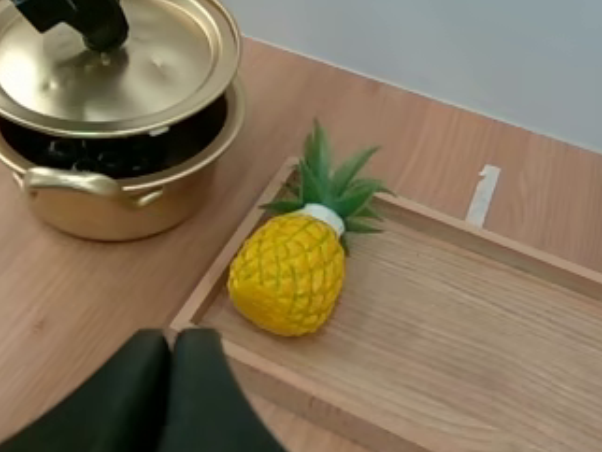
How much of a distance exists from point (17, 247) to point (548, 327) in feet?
1.073

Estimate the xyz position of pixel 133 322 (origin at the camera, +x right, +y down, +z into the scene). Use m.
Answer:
(-0.098, 0.055, 0.422)

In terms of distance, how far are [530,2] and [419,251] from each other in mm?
200

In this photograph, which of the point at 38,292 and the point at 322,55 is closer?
the point at 38,292

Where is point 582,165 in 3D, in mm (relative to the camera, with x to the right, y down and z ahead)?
(213, -47, 561)

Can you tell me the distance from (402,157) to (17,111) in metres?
0.281

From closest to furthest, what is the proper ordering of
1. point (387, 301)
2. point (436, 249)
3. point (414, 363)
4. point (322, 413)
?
point (322, 413), point (414, 363), point (387, 301), point (436, 249)

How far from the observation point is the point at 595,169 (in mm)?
559

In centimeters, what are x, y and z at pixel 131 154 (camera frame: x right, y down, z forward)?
(-9.9, -4.2, 41.4)

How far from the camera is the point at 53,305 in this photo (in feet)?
1.386

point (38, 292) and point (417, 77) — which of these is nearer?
point (38, 292)

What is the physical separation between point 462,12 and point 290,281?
278 mm

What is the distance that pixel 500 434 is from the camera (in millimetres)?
392

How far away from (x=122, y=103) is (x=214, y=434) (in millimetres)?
346

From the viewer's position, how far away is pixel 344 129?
560 millimetres

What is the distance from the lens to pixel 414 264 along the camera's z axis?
1.520 ft

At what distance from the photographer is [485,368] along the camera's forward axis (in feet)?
1.373

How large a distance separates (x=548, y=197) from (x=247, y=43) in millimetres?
280

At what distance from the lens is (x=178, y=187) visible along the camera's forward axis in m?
0.427

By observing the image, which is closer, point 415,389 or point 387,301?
point 415,389

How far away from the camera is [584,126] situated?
1.850ft

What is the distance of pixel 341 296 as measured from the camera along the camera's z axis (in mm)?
442

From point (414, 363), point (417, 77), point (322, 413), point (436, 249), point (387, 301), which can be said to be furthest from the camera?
point (417, 77)
